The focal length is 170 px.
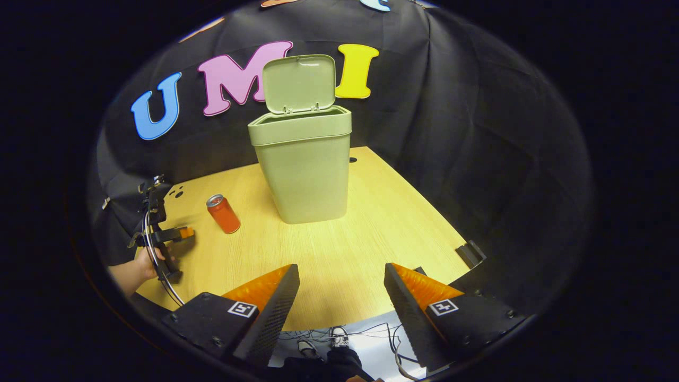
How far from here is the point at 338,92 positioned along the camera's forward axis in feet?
1.76

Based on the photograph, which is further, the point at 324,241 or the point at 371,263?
the point at 324,241

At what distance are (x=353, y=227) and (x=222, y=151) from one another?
64.8 cm

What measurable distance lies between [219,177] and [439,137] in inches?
39.86

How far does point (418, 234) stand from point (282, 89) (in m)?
0.54

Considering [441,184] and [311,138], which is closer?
[311,138]

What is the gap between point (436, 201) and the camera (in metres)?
0.75

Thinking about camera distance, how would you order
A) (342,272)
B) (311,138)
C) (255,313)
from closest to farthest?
(255,313) → (311,138) → (342,272)

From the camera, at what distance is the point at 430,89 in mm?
523

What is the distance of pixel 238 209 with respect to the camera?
1.564ft

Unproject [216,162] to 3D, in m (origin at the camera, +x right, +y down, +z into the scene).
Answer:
(-0.566, -0.175, 0.622)

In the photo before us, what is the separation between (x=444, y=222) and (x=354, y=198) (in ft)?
0.90

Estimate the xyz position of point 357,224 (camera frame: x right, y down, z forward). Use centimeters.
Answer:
(4.5, 7.9, 41.8)

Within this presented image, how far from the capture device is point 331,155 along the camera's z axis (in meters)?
0.32

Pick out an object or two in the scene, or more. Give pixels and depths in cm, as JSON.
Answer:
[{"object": "garbage bin", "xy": [303, 164], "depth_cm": 31.9}, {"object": "pop can", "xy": [223, 213], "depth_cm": 35.9}]

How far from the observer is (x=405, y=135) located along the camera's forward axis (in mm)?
766

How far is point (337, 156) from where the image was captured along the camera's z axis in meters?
0.32

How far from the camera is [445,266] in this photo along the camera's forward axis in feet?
0.98
